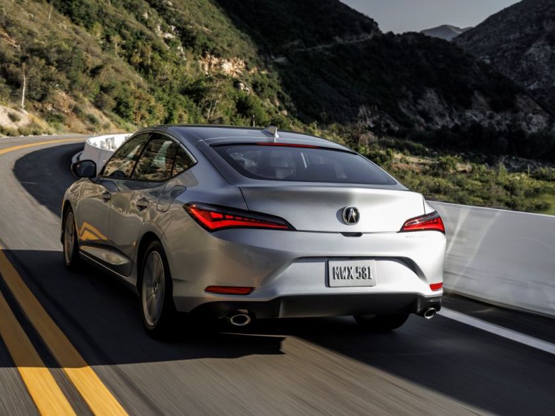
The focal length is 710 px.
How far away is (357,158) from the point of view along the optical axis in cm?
536

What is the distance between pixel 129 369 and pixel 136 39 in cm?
7055

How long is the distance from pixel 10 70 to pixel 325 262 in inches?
1981

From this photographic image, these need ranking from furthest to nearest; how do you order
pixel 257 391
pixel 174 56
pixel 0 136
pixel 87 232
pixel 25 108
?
pixel 174 56 → pixel 25 108 → pixel 0 136 → pixel 87 232 → pixel 257 391

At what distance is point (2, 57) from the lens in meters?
50.1

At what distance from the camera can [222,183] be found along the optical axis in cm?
442

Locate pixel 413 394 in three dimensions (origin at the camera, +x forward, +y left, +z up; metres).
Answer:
(4.05, -0.78, -1.06)

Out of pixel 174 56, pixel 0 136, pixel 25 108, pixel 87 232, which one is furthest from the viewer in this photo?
pixel 174 56

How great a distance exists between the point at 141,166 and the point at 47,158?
19512mm

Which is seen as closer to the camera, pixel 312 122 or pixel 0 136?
pixel 0 136

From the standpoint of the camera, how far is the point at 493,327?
586 centimetres

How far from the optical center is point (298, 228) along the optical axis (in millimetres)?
4210

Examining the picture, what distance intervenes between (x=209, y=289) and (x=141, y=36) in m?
71.0

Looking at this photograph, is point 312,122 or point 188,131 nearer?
point 188,131

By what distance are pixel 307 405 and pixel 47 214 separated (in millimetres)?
8701

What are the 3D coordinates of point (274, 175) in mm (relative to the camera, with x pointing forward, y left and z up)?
(4700, 19, 216)

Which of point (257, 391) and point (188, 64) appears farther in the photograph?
point (188, 64)

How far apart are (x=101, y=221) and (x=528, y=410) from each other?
12.2 feet

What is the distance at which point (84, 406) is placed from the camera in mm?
3531

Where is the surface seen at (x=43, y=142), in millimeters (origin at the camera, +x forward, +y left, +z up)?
(32953, 10929, 3082)

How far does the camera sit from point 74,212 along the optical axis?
692cm

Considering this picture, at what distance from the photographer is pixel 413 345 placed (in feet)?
16.9

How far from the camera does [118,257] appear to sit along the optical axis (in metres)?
5.56
